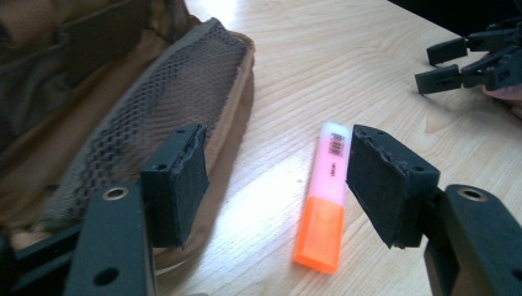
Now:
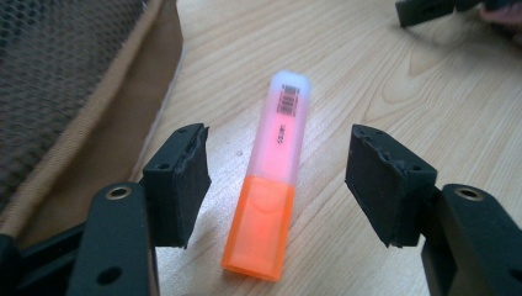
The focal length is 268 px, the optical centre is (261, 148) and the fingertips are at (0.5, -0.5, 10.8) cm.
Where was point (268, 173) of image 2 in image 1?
[325, 195]
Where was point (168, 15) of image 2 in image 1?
[251, 74]
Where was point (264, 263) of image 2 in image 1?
[326, 256]
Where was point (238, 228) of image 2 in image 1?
[306, 232]
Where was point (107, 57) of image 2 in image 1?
[219, 104]
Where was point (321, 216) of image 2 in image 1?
[361, 233]
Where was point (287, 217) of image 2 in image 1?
[341, 227]
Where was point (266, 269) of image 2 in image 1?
[328, 261]
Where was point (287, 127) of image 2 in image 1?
[337, 164]
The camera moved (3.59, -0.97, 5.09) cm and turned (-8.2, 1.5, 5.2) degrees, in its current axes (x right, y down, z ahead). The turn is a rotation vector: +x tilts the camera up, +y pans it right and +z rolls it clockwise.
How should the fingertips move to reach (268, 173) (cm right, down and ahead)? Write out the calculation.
In image 1: (325, 195)
Lens distortion: small
With the camera's turn undone = (325, 195) rotated by (8.2, -1.5, -5.2) degrees = (319, 151)
Shift in x = 319 - 268 = 51 px
Pixels from centre = 319 - 261 = 58 px
Depth = (focal length * move right - pixels from centre * move ahead) / shift = (268 * 3.59 - 58 * 5.09) / 51 = (962.12 - 295.22) / 51 = 666.9 / 51 = 13.1 cm
Right of the camera = (x - centre x) * depth / focal length = (268 - 261) * 13.1 / 268 = 0.3 cm
Down from the camera = (y - centre y) * depth / focal length = (173 - 148) * 13.1 / 268 = 1.2 cm
From the fingertips = (right, down, depth) - fingertips = (0.3, 1.2, 13.1) - (0.5, -0.5, 10.8) = (-0.2, 1.7, 2.3) cm
If I closed now, would that point be between the fingertips? no
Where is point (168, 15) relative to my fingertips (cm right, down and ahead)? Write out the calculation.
In image 1: (251, 74)
Lens distortion: small
With the camera's turn undone = (251, 74) rotated by (8.2, -1.5, -5.2) degrees = (234, 32)
Shift in x = 234 - 168 = 66 px
Pixels from centre = 234 - 261 = -27 px
Depth = (focal length * move right - pixels from centre * move ahead) / shift = (268 * 3.59 - (-27) * 5.09) / 66 = (962.12 - (-137.43)) / 66 = 1099.55 / 66 = 16.7 cm
Right of the camera = (x - centre x) * depth / focal length = (168 - 261) * 16.7 / 268 = -5.8 cm
Down from the camera = (y - centre y) * depth / focal length = (15 - 148) * 16.7 / 268 = -8.3 cm
From the fingertips = (right, down, depth) - fingertips = (-5.8, -8.3, 16.7) - (0.5, -0.5, 10.8) = (-6.3, -7.8, 5.9) cm
If I closed now, would that point be between the fingertips? no
